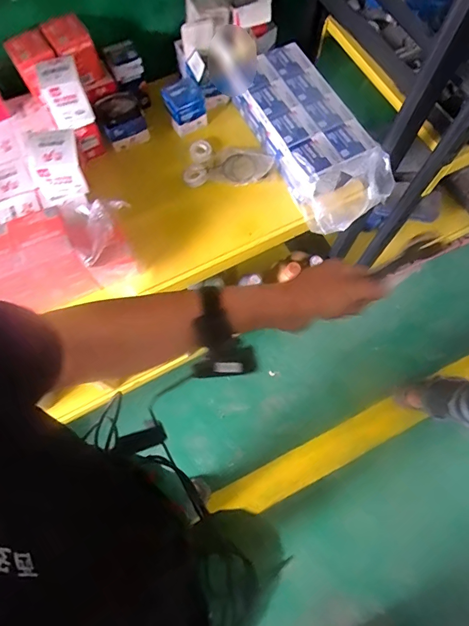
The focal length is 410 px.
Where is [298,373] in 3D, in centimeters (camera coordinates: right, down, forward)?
(24.6, 23.0, 155.7)

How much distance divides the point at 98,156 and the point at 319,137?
0.469 metres

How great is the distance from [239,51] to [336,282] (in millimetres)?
692

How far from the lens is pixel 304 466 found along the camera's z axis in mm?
1374

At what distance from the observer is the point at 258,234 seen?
818mm

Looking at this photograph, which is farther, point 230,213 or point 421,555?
point 421,555

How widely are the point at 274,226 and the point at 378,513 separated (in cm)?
104.5

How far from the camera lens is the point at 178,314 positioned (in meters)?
0.407

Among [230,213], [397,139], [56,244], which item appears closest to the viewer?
[56,244]

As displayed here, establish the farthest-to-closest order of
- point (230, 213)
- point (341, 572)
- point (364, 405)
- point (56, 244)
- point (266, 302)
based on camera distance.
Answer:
point (364, 405)
point (341, 572)
point (230, 213)
point (56, 244)
point (266, 302)

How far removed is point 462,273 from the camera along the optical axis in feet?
4.986

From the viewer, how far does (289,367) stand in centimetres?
155.6

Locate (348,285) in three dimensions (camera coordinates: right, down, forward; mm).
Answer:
(115, -28, 411)

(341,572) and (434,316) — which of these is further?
(434,316)

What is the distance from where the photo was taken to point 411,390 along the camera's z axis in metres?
1.404

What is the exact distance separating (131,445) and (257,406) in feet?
2.831

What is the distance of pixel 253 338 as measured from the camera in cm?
151.1

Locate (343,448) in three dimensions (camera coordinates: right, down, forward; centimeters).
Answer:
(37.1, 46.2, 138.3)

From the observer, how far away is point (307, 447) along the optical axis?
1.389 m

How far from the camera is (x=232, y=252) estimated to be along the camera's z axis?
814 millimetres

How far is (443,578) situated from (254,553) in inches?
33.94

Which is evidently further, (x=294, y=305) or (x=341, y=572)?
(x=341, y=572)

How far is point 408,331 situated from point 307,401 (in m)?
0.469
